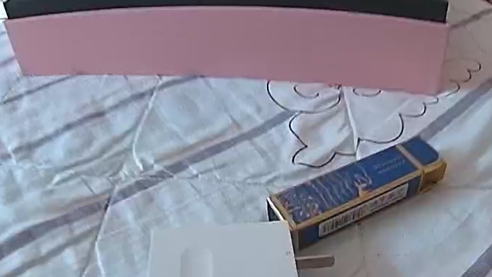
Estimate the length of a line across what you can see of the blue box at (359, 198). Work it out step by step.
Physical size ≈ 2.3 cm
Endpoints: (346, 165), (367, 217)
Size in the image = √((367 − 346)² + (217 − 165)²) = 56 px
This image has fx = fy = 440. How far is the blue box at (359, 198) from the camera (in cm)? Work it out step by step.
Depth = focal length × physical size / size in the image = 440 × 2.3 / 56 = 18.1 cm
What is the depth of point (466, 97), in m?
0.230
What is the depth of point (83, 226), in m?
0.184
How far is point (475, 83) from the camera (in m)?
0.240
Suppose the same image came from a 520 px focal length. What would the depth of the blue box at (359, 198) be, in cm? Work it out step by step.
Depth = focal length × physical size / size in the image = 520 × 2.3 / 56 = 21.4 cm
